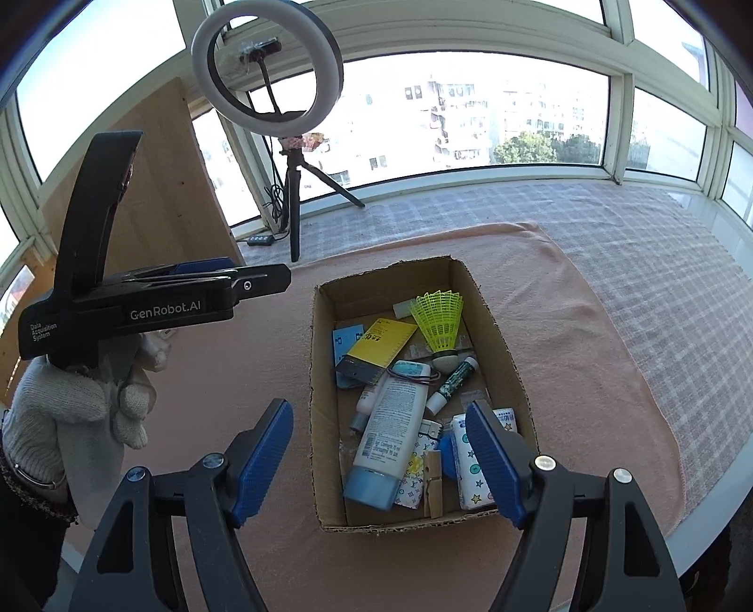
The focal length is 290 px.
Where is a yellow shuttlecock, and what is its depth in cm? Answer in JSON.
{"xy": [437, 311], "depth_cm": 29.0}
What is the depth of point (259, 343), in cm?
38.1
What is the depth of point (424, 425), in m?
0.250
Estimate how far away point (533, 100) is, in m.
0.438
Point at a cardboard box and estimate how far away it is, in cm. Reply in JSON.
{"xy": [362, 298], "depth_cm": 35.0}
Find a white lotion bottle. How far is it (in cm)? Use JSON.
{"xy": [390, 434], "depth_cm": 23.4}
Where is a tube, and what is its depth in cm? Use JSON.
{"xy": [469, 366], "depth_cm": 28.1}
